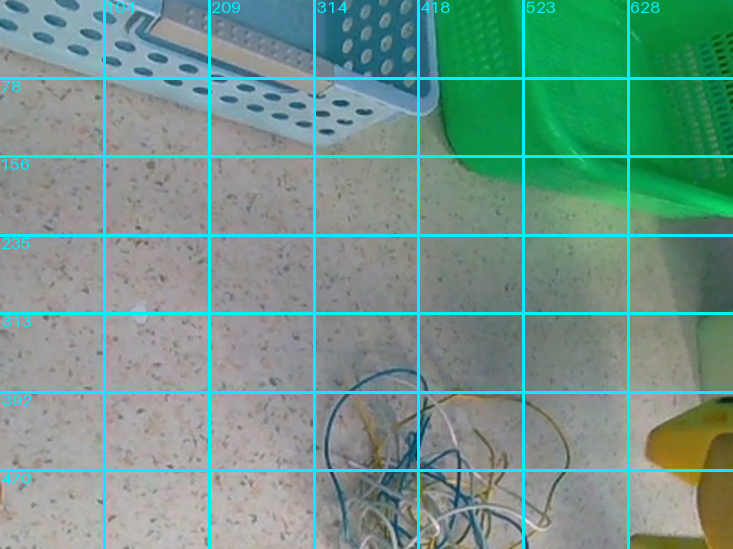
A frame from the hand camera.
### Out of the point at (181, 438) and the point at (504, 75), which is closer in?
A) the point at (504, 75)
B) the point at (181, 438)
B

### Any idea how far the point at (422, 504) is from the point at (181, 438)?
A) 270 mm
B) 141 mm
B

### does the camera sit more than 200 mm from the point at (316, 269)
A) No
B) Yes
B

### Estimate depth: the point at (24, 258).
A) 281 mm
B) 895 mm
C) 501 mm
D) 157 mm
A

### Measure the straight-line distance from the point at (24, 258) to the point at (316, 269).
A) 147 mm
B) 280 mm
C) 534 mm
A

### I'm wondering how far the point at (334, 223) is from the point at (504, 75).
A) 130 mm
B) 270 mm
A

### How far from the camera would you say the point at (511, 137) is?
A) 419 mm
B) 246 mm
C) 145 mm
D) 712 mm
A

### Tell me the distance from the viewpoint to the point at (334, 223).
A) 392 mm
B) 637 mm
A

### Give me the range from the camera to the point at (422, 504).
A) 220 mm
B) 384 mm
B

